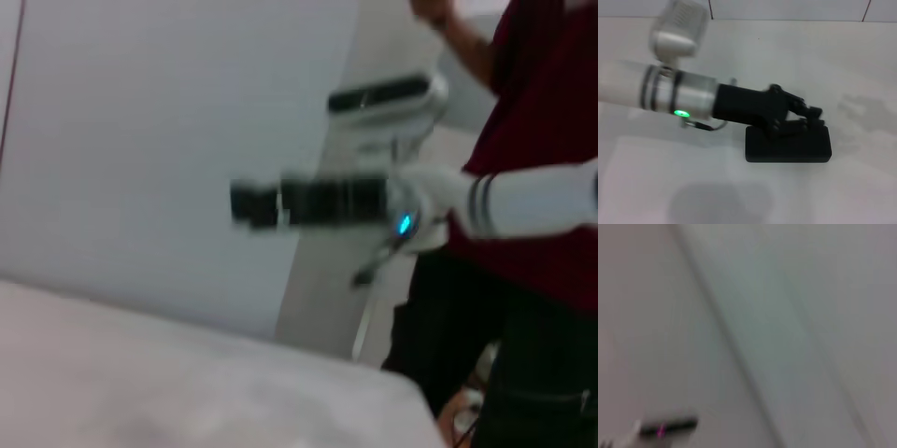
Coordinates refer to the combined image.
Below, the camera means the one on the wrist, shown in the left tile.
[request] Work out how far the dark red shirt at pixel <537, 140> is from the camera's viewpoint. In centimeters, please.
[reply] Somewhere near 87.5 centimeters.
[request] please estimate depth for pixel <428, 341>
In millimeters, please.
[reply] Somewhere near 1043 millimeters.
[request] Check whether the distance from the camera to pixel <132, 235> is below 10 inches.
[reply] No.
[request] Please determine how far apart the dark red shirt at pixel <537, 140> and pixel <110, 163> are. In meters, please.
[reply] 0.623 meters
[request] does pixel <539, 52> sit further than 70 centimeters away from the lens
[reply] Yes.
